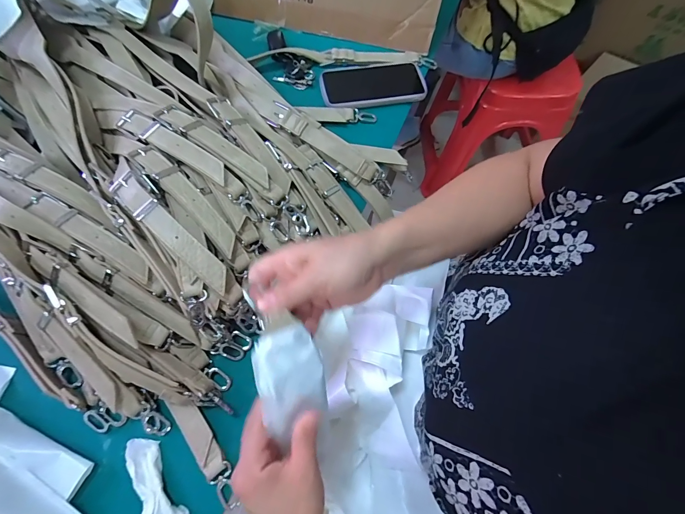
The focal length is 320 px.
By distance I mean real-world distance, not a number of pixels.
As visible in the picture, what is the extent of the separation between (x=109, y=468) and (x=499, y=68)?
3.629ft

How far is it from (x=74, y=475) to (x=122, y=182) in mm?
298

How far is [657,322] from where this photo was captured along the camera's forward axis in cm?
15.8

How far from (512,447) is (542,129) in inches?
42.72

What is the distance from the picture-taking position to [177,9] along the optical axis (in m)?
0.492

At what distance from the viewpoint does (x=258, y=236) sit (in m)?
0.378

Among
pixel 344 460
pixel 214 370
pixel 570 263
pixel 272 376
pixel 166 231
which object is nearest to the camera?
pixel 570 263

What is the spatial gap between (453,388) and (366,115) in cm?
43.2

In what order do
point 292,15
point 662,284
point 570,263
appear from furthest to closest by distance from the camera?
point 292,15 > point 570,263 > point 662,284

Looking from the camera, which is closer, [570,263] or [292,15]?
[570,263]

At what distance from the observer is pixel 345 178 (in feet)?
1.511

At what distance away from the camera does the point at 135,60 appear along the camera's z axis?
18.61 inches

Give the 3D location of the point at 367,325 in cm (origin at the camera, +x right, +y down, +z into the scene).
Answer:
(3.1, 8.2, 38.7)

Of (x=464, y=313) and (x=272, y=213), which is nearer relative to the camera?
(x=464, y=313)

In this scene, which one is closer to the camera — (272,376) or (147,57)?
(272,376)

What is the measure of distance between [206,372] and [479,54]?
96.6 cm

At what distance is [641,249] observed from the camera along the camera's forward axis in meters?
0.168

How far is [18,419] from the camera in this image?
35.0 cm

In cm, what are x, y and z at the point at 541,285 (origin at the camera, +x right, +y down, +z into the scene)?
(13.1, 1.9, 21.3)

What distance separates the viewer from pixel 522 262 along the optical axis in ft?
0.764

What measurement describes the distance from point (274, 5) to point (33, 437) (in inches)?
28.85

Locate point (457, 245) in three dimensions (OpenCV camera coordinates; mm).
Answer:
(108, -11, 303)

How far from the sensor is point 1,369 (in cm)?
37.1
